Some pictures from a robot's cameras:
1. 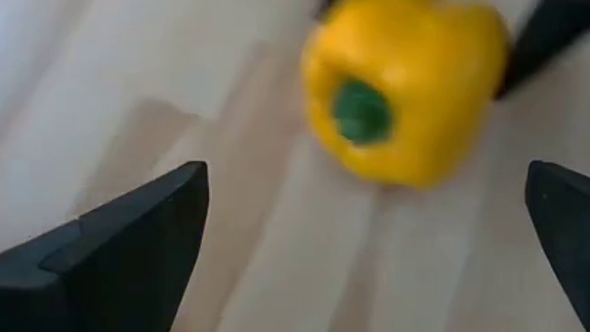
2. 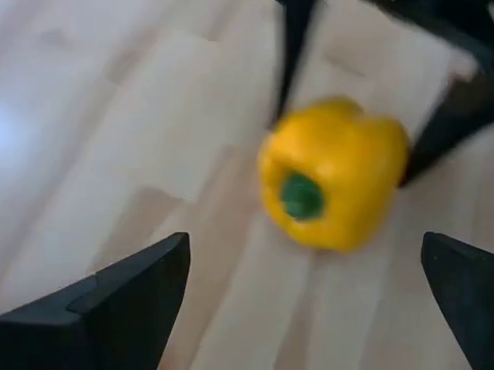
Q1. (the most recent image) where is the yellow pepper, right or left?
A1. Right.

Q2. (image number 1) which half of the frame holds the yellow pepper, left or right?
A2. Right.

